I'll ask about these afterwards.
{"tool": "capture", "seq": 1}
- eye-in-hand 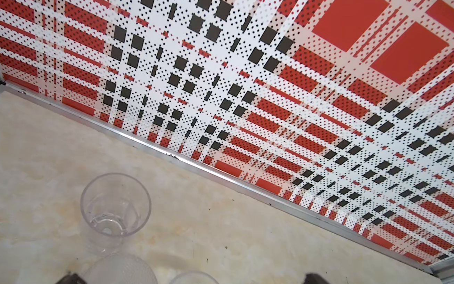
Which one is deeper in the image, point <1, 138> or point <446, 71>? Point <446, 71> is deeper.
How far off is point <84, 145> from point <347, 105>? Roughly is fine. ~49 centimeters
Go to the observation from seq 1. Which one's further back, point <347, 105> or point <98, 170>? Point <347, 105> is deeper.
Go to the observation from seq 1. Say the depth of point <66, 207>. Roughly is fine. 31 centimeters or so.
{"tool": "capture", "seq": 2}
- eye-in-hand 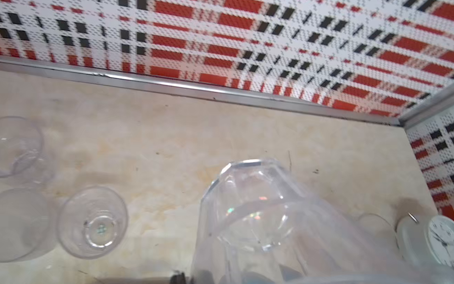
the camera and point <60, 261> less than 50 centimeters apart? Yes
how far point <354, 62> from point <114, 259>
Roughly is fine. I'd say 61 centimeters.
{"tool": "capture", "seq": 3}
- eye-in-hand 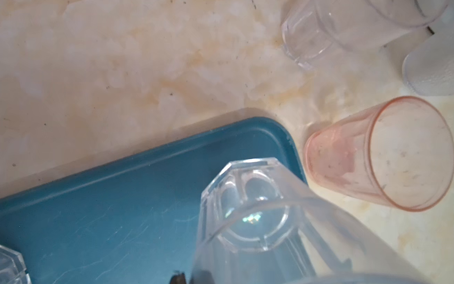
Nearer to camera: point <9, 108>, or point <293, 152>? Going with point <9, 108>.
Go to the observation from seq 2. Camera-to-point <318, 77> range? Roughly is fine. Depth: 61 centimeters.
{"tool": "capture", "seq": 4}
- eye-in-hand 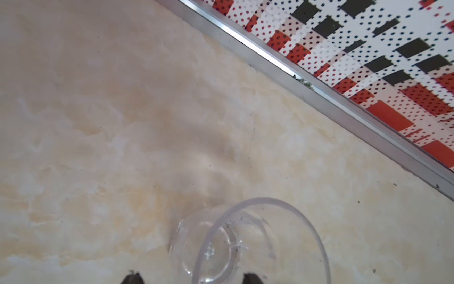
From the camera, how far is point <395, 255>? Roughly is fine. Point <395, 255> sits about 31 centimeters away.
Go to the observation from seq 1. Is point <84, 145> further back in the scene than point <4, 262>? Yes
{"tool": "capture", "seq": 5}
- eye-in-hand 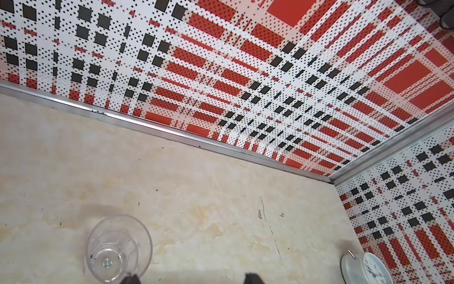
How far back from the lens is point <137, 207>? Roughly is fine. I'd estimate 41 centimeters.
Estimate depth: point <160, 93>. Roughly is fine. Depth: 53 centimeters.
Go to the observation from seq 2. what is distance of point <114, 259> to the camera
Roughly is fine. Around 33 centimeters.
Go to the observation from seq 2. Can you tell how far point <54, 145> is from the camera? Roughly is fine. Maybe 36 centimeters.
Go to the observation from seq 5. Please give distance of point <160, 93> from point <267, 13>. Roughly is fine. Looks like 26 centimeters.
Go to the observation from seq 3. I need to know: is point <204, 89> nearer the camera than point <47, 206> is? No
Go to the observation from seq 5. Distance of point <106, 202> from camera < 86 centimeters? Yes
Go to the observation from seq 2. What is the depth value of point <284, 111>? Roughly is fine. 59 centimeters, roughly.
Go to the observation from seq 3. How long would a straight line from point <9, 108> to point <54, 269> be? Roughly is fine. It's about 12 centimeters.
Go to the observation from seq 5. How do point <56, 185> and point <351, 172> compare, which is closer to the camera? Point <56, 185> sits closer.
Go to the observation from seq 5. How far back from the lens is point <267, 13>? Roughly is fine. About 44 centimeters.
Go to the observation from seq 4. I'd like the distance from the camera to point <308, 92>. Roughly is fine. Maybe 31 centimeters.
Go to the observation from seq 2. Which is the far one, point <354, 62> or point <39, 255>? Point <354, 62> sits farther back.
